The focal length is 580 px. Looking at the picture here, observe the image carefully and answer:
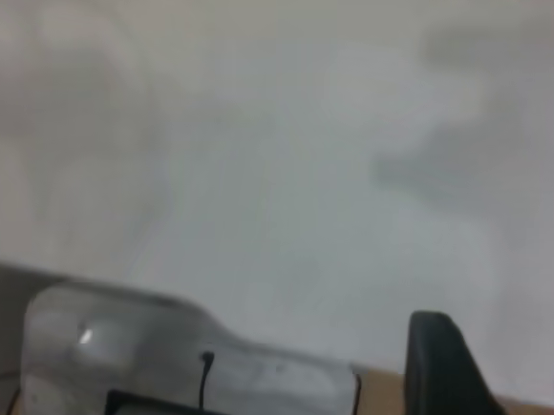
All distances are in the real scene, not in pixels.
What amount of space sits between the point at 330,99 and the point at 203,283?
17.6 cm

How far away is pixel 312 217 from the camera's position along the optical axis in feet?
1.436

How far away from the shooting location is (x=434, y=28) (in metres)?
0.396

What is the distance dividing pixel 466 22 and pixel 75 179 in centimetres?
31.3

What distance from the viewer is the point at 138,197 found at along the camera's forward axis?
46.0 centimetres

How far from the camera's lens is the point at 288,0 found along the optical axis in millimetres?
408

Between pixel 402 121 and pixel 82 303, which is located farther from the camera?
pixel 82 303

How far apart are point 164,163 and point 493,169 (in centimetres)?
24.1

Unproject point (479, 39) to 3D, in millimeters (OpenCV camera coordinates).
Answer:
(135, -112, 392)

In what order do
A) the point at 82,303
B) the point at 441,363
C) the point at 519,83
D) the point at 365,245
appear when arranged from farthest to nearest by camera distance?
1. the point at 82,303
2. the point at 365,245
3. the point at 519,83
4. the point at 441,363

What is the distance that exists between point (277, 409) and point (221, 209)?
0.581 feet

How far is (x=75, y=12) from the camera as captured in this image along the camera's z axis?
43.7 cm

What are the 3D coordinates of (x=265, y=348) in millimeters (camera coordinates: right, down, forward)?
(-10, 115, 470)

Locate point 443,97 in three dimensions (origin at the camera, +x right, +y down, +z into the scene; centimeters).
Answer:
(11.5, -7.6, 40.4)

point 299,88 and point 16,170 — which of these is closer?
point 299,88

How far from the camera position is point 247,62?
0.422 metres

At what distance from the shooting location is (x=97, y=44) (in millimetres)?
439

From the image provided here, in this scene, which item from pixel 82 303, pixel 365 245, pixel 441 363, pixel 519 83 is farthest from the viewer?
pixel 82 303

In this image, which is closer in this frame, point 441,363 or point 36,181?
point 441,363

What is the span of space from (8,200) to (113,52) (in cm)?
15.4

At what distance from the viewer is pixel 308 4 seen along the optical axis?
407 millimetres

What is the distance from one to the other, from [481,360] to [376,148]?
0.177m

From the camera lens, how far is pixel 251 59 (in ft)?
1.383
